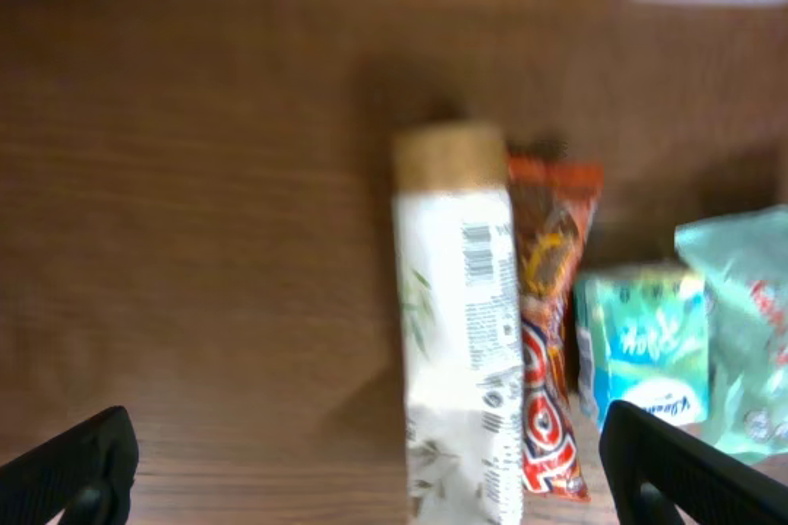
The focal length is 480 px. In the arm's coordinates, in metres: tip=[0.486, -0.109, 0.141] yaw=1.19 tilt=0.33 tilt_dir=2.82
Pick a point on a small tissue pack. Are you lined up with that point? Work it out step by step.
Small tissue pack: at (639, 343)
Spot straight below the gripper: (375, 291)
Offset right in the picture: about 0.120 m
Offset up in the picture: about -0.015 m
Picture right, in the arm's axes = (cos(yaw), sin(yaw)) = (cos(1.19), sin(1.19)) = (0.372, 0.928)
Picture up, in the arm's axes = (-sin(yaw), cos(yaw)) = (-0.928, 0.372)
Move = offset right * picture right + offset up * picture up = 0.120 * (0.372, 0.928) + (-0.015) * (-0.928, 0.372) = (0.059, 0.106) m
Goal = tip + move = (0.486, -0.109) + (0.059, 0.106) = (0.545, -0.003) m
Length of the move = sqrt(0.059^2 + 0.106^2) = 0.121 m
Lined up (within 0.02 m)? 0.121 >= 0.02, so no
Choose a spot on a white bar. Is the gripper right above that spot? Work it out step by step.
White bar: at (454, 336)
Spot straight below the gripper: (375, 291)
Offset right in the picture: about 0.033 m
Offset up in the picture: about -0.008 m
Picture right, in the arm's axes = (cos(yaw), sin(yaw)) = (cos(1.19), sin(1.19)) = (0.372, 0.928)
Picture up, in the arm's axes = (-sin(yaw), cos(yaw)) = (-0.928, 0.372)
Move = offset right * picture right + offset up * picture up = 0.033 * (0.372, 0.928) + (-0.008) * (-0.928, 0.372) = (0.020, 0.028) m
Goal = tip + move = (0.486, -0.109) + (0.020, 0.028) = (0.506, -0.081) m
Length of the move = sqrt(0.020^2 + 0.028^2) = 0.034 m
Lined up (within 0.02 m)? 0.034 >= 0.02, so no
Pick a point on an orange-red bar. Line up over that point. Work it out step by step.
Orange-red bar: at (546, 336)
Spot straight below the gripper: (375, 291)
Offset right in the picture: about 0.080 m
Offset up in the picture: about -0.014 m
Picture right, in the arm's axes = (cos(yaw), sin(yaw)) = (cos(1.19), sin(1.19)) = (0.372, 0.928)
Picture up, in the arm's axes = (-sin(yaw), cos(yaw)) = (-0.928, 0.372)
Move = offset right * picture right + offset up * picture up = 0.080 * (0.372, 0.928) + (-0.014) * (-0.928, 0.372) = (0.043, 0.069) m
Goal = tip + move = (0.486, -0.109) + (0.043, 0.069) = (0.529, -0.040) m
Length of the move = sqrt(0.043^2 + 0.069^2) = 0.081 m
Already lined up (within 0.02 m)? 0.081 >= 0.02, so no
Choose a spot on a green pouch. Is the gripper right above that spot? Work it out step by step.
Green pouch: at (765, 343)
Spot straight below the gripper: (375, 291)
Offset right in the picture: about 0.173 m
Offset up in the picture: about -0.013 m
Picture right, in the arm's axes = (cos(yaw), sin(yaw)) = (cos(1.19), sin(1.19)) = (0.372, 0.928)
Picture up, in the arm's axes = (-sin(yaw), cos(yaw)) = (-0.928, 0.372)
Move = offset right * picture right + offset up * picture up = 0.173 * (0.372, 0.928) + (-0.013) * (-0.928, 0.372) = (0.076, 0.156) m
Goal = tip + move = (0.486, -0.109) + (0.076, 0.156) = (0.562, 0.047) m
Length of the move = sqrt(0.076^2 + 0.156^2) = 0.174 m
Lined up (within 0.02 m)? 0.174 >= 0.02, so no
